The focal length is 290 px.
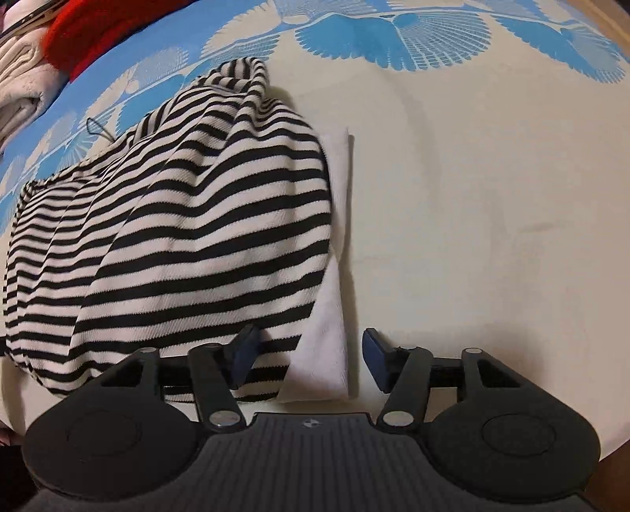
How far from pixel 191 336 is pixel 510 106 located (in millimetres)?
313

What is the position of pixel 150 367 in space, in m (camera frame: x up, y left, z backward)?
(-0.031, 0.047, -0.073)

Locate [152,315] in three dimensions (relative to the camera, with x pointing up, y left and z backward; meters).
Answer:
(-0.030, 0.091, -0.149)

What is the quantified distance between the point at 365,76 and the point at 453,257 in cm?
19.6

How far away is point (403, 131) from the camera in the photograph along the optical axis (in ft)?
0.70

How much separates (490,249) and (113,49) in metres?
0.99

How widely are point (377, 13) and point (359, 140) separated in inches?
10.18

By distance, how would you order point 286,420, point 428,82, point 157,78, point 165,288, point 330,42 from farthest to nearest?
point 157,78 > point 330,42 > point 428,82 > point 165,288 > point 286,420

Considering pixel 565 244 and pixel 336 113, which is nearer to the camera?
pixel 565 244

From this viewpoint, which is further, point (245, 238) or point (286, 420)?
point (245, 238)

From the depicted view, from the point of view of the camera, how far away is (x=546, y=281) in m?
0.15

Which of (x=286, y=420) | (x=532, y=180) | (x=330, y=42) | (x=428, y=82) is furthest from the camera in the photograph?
(x=330, y=42)

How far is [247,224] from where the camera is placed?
0.16 metres

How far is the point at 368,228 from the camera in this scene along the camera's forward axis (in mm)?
193

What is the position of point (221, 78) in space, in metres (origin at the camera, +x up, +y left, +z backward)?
(0.153, 0.076, -0.203)

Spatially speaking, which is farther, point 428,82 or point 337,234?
point 428,82

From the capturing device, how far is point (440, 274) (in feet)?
0.56

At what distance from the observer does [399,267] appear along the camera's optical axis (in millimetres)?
180

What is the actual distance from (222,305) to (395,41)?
0.33 metres

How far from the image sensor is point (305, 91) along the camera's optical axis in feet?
0.83

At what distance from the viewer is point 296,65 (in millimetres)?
274

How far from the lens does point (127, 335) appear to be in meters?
0.15

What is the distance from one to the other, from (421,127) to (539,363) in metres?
0.20
